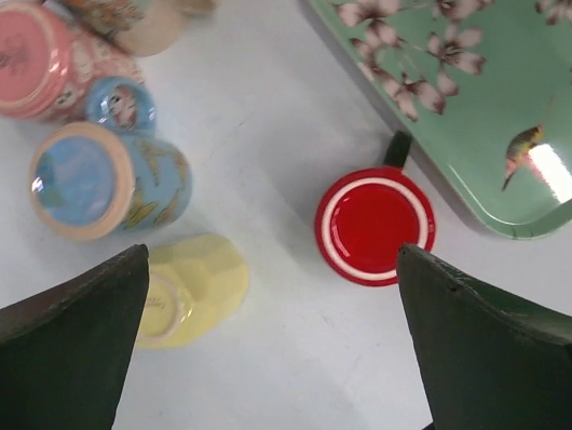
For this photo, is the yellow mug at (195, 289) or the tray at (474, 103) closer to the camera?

The yellow mug

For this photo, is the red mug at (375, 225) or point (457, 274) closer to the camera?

Point (457, 274)

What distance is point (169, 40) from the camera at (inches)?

15.1 inches

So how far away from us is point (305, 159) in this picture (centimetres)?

37.5 centimetres

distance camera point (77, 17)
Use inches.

12.4 inches

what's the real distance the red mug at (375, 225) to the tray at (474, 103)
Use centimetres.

14.9 centimetres

